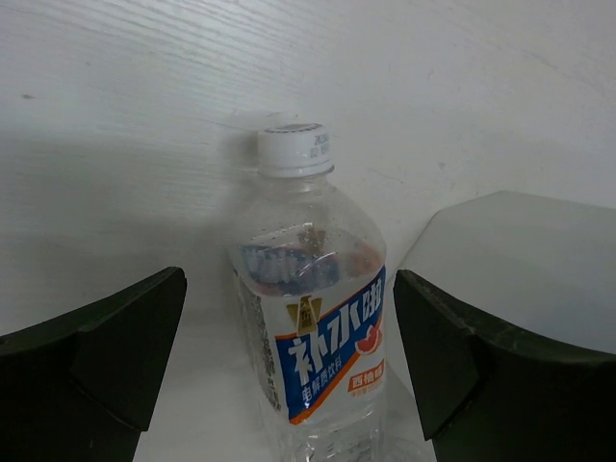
[request] Give the horizontal offset in the image from the fingertips to the blue label at (318, 358).
[reply] Right by 0.5 inches.
